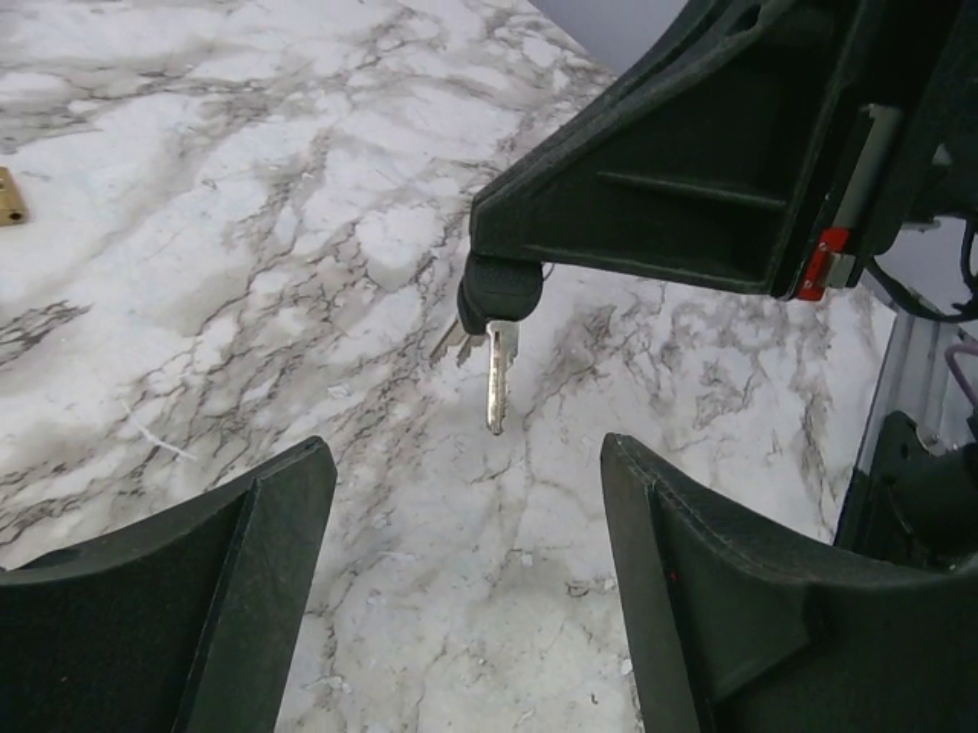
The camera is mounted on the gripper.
Input: Assuming the thin silver key at [505, 332] and the brass padlock at [11, 217] were identical in real size, which would cover fewer pixels, the brass padlock at [11, 217] or the thin silver key at [505, 332]?
Output: the brass padlock
Input: In top-left-origin pixel coordinates, would checking whether the y of the brass padlock at [11, 217] exceeds the y of the thin silver key at [505, 332] return true?
Output: no
Input: A bar sliding in from the right side of the image would reach which one last, the brass padlock at [11, 217] or the thin silver key at [505, 332]?
Output: the brass padlock
